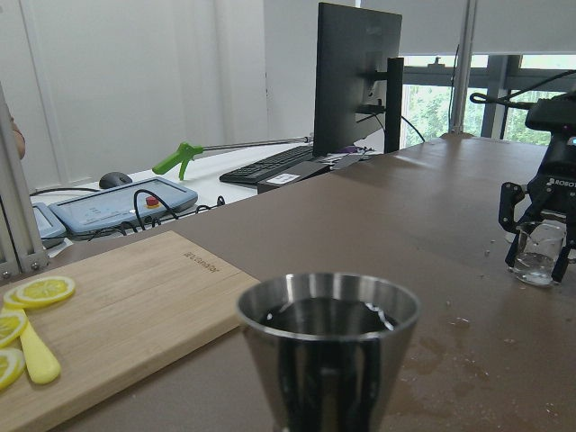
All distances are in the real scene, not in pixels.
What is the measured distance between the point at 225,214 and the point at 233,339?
0.340m

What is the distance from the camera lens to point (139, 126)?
8.498 feet

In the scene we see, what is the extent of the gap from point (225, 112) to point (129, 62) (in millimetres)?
617

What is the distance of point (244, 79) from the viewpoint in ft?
7.929

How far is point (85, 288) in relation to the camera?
0.473 m

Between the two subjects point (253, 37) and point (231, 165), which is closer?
point (231, 165)

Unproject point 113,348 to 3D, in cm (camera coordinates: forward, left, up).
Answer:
(37.7, 15.7, -11.8)

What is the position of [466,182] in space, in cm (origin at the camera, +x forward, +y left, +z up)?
(85.4, -36.3, 7.4)

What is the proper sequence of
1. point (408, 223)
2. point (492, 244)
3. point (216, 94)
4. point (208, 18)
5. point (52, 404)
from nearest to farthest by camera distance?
point (52, 404)
point (492, 244)
point (408, 223)
point (208, 18)
point (216, 94)

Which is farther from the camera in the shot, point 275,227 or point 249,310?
point 275,227

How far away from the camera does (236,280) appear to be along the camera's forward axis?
48.2 cm

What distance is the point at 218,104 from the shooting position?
258.3 cm

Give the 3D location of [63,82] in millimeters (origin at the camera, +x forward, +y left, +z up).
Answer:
(2227, 1200, 726)

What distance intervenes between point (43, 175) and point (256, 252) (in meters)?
2.129

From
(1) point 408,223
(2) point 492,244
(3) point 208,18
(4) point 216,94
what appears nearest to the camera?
(2) point 492,244

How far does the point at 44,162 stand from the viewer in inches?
88.63

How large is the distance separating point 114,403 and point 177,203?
686 mm

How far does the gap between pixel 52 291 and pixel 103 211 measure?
539 mm

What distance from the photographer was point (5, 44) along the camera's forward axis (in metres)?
2.010

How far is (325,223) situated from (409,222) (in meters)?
0.135

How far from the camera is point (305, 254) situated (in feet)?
1.901

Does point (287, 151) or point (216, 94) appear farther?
point (216, 94)

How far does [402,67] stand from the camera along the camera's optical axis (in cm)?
104.9
